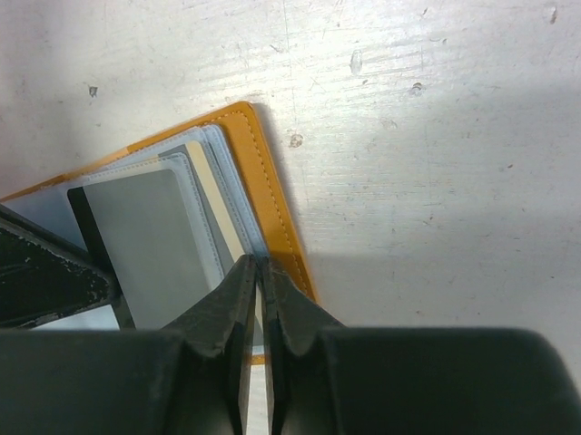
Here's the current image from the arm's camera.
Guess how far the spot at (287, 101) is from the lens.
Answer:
0.140 m
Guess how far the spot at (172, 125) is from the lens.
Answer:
0.156 m
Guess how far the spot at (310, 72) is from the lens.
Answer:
0.135 m
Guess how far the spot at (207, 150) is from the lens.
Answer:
0.145 m
